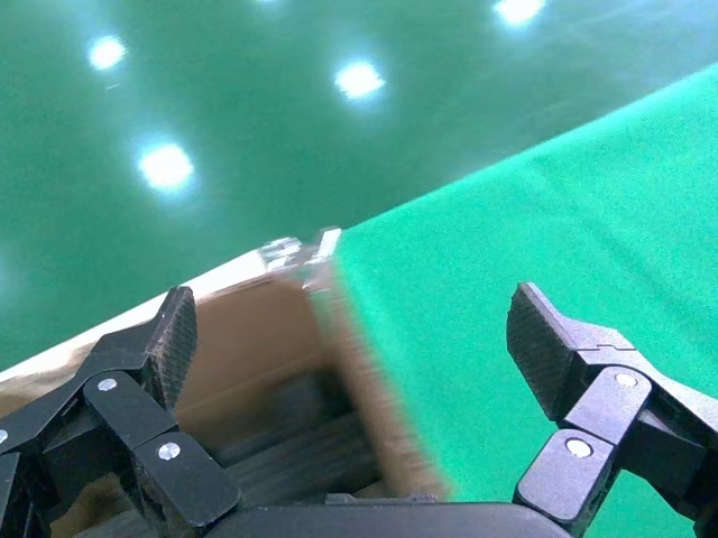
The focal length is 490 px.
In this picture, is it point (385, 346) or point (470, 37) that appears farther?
point (470, 37)

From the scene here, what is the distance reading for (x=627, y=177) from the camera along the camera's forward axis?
523 millimetres

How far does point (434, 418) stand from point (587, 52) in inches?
18.66

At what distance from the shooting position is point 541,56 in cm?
60.0

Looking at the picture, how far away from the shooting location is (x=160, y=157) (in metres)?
0.544

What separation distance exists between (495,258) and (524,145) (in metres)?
0.150

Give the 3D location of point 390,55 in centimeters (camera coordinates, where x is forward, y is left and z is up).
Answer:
(60.2, -3.8, 26.1)

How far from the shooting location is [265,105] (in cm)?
57.1

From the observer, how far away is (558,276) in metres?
0.476

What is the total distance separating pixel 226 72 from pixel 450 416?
47.3 centimetres

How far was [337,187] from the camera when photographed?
0.529m

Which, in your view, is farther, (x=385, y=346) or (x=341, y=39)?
(x=341, y=39)

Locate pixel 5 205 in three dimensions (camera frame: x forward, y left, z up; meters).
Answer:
(0.524, 0.404, 0.073)

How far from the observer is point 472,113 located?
0.566 m

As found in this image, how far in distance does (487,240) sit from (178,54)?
45.2 centimetres

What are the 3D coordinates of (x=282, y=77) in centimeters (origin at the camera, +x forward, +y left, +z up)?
(59.0, 9.4, 23.3)

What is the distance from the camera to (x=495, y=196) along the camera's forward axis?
51.1 centimetres

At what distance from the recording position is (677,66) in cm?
59.1

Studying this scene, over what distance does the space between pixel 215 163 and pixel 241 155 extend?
1.19 inches

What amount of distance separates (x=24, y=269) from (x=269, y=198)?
271 mm
